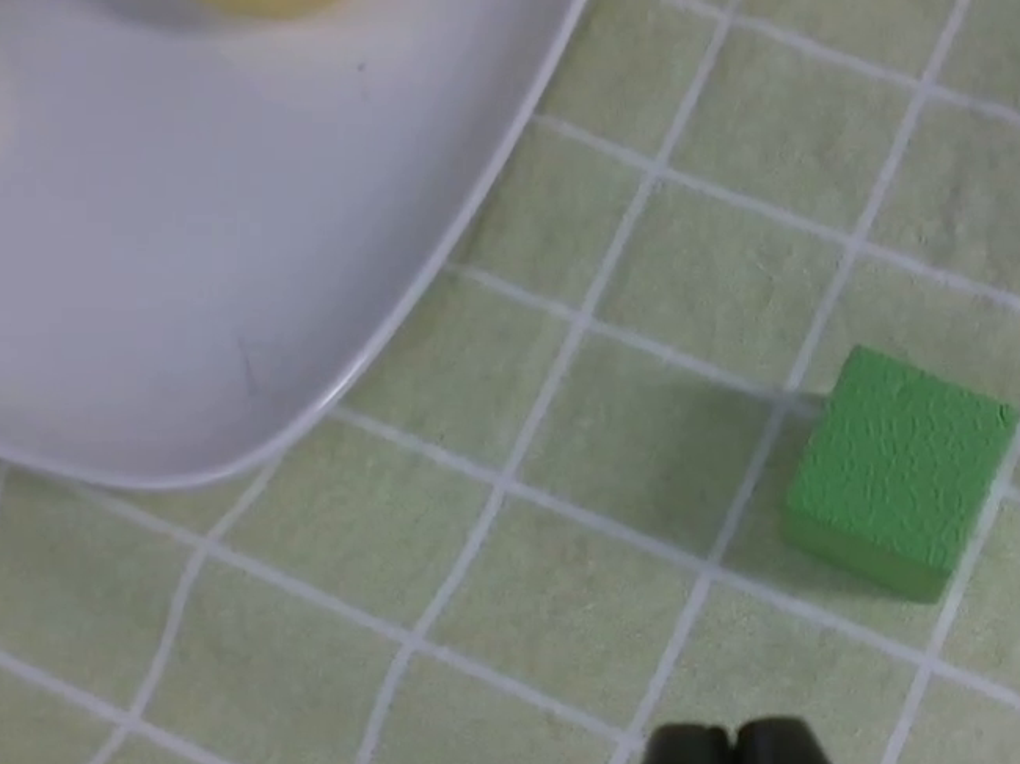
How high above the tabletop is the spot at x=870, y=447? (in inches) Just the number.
1.4

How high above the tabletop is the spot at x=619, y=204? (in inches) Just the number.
0.0

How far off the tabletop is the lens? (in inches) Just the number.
11.4

